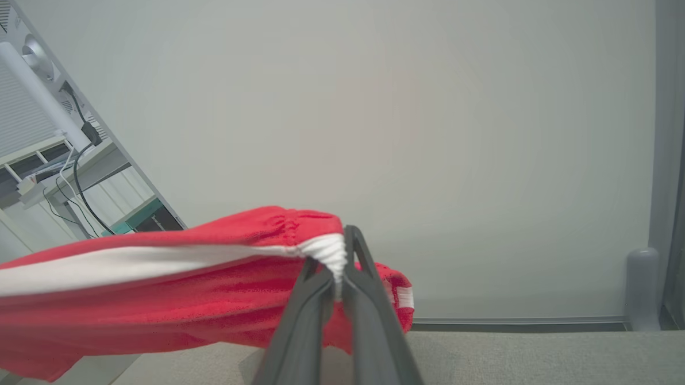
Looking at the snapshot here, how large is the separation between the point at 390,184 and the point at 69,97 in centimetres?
97.4

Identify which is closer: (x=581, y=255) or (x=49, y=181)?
(x=581, y=255)

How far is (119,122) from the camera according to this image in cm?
58.3

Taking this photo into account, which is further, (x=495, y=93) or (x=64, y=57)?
(x=64, y=57)

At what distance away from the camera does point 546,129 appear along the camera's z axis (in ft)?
1.26

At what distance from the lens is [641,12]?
283 millimetres

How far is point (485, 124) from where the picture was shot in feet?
1.33

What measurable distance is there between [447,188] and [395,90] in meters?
0.18

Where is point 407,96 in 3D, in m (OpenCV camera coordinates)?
(0.092, -0.136, 0.413)

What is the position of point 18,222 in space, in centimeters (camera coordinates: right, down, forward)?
(-180.3, 15.9, 144.1)

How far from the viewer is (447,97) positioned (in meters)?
0.40

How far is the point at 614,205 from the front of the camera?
1.329ft

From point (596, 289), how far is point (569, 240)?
12.2cm

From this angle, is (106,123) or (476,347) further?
(106,123)

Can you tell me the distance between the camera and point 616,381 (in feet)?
0.65

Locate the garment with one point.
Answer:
(141, 303)

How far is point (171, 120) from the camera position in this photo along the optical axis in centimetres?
55.1

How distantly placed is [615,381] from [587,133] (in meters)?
0.30
